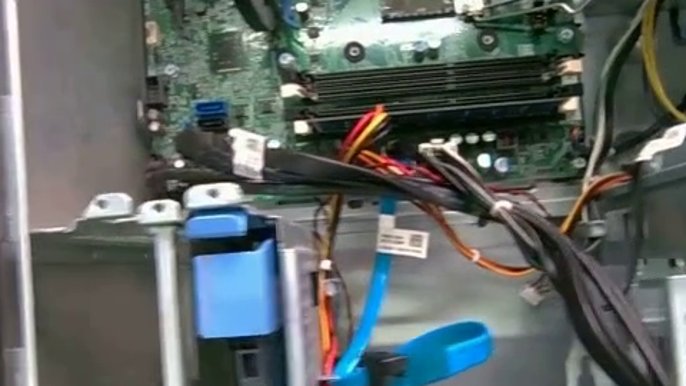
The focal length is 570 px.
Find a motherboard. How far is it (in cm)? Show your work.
Pixel: (302, 10)
Edges: (146, 38), (580, 38)
Apparent size = 580 - 146 = 434 px
True size ≈ 24.4 cm
Depth = focal length · true size / apparent size = 570 · 24.4 / 434 = 32.0 cm
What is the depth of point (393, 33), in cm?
31.8
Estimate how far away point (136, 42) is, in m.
0.32
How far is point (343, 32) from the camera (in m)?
0.32
